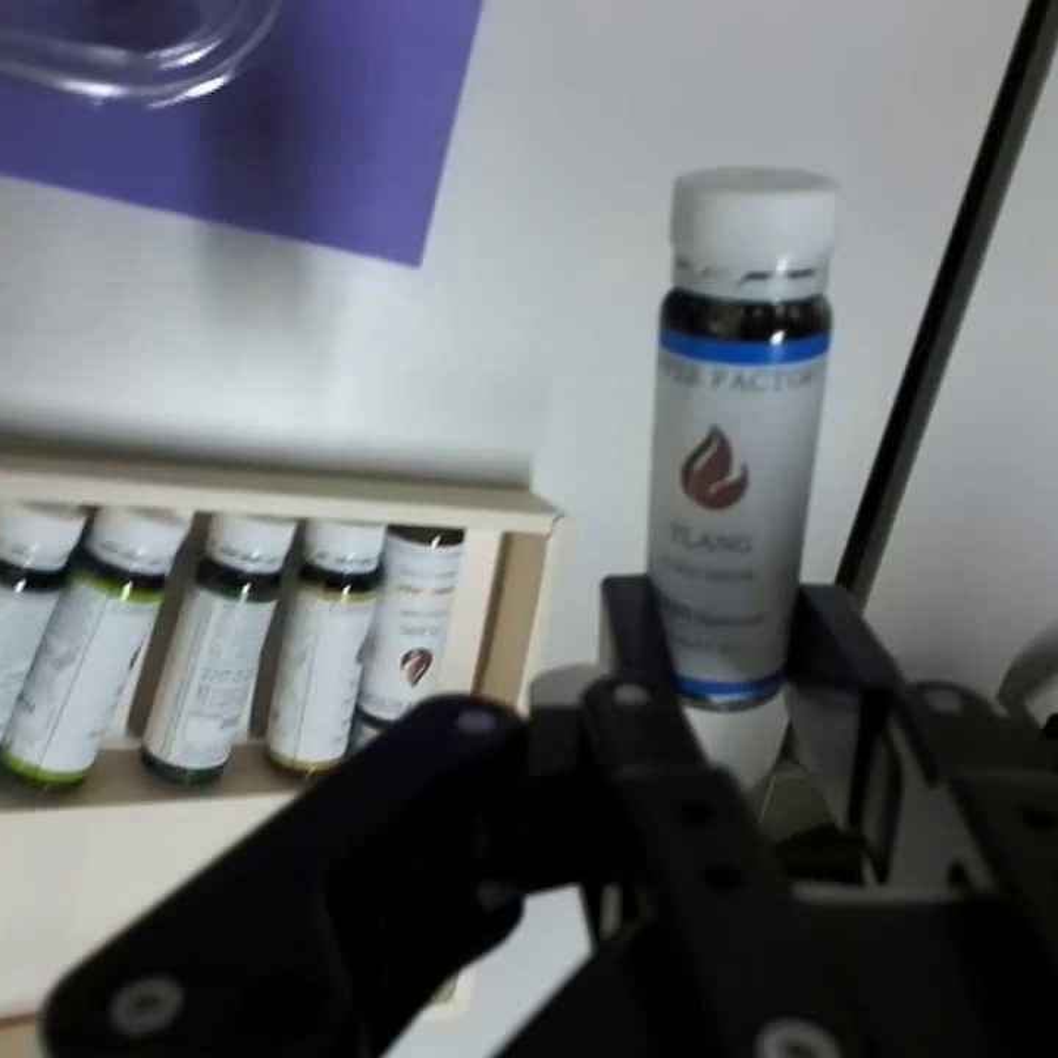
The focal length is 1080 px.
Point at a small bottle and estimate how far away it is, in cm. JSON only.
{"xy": [742, 440], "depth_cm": 14.7}
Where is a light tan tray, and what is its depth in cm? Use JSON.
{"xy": [470, 504], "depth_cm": 30.9}
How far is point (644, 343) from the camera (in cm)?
34.1
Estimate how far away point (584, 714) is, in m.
0.12
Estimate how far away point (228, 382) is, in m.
0.29
